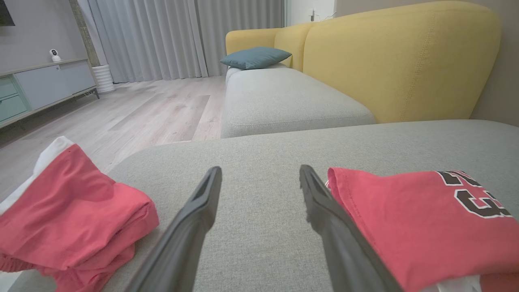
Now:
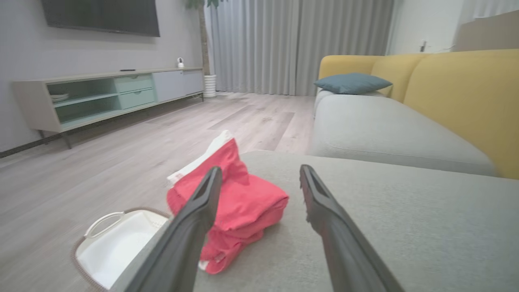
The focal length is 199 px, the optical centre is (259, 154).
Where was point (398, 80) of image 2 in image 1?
[296, 50]
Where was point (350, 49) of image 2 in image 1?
[252, 23]
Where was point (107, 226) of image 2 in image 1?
out of view
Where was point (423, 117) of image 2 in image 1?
[317, 81]
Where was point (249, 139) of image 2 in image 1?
[161, 132]
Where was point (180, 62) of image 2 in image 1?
[54, 55]
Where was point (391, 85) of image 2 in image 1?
[290, 55]
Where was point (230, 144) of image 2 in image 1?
[66, 155]
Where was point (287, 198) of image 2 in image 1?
[150, 202]
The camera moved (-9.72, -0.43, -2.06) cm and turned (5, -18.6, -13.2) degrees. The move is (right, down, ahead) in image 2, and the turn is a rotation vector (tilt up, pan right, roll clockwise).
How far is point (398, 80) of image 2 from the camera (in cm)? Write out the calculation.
Match in image 1: (296, 50)
Lens distortion: small
Without the rotation = (296, 50) rotated by (-5, 18.6, 13.2) degrees = (391, 78)
Parallax in x = 391 - 398 = -7 px, too small to triangulate
Estimated depth ≈ 155.2 cm
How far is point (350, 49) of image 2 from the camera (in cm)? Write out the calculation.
Match in image 1: (252, 23)
Lens distortion: small
Without the rotation = (252, 23) rotated by (-5, 18.6, 13.2) degrees = (346, 48)
Parallax in x = 346 - 350 = -4 px, too small to triangulate
Estimated depth ≈ 325.3 cm
